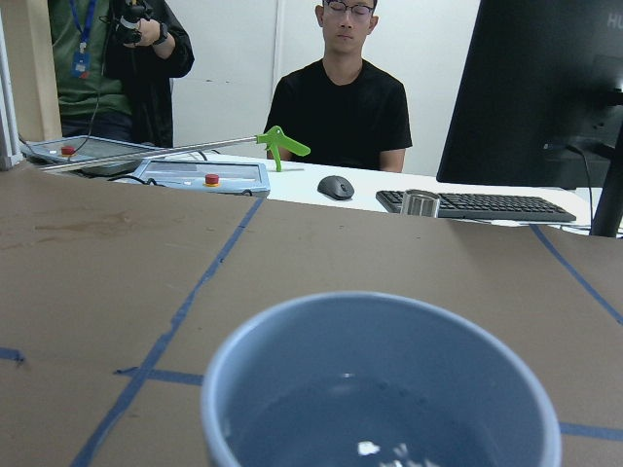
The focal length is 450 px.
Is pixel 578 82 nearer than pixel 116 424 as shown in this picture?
No

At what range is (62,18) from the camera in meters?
1.497

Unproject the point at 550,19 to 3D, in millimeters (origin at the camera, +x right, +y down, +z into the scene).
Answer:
(338, -302, 638)

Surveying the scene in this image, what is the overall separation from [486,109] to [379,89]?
81.9 centimetres

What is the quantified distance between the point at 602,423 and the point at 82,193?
63.7 cm

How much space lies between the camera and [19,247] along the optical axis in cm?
45.7

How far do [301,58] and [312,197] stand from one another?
160.4 cm

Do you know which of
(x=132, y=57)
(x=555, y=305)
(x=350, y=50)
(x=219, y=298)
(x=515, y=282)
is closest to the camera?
(x=219, y=298)

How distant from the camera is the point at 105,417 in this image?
266 millimetres

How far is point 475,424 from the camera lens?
152 millimetres

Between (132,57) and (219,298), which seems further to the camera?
(132,57)

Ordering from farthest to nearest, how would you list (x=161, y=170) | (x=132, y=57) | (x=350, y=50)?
(x=132, y=57) → (x=350, y=50) → (x=161, y=170)

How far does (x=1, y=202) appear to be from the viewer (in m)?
0.566

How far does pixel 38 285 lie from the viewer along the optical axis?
1.293 feet

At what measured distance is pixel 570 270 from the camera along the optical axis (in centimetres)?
53.4

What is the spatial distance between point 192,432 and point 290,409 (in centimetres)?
13.2

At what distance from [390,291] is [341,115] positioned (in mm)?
1092

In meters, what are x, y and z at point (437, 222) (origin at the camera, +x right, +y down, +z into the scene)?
(0.177, -0.014, 0.638)

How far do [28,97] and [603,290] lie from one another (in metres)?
1.430

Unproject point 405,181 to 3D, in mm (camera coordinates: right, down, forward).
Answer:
(258, -141, 1253)

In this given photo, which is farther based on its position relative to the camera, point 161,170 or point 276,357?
point 161,170

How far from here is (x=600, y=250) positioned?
602mm

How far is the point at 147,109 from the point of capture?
1.648 meters
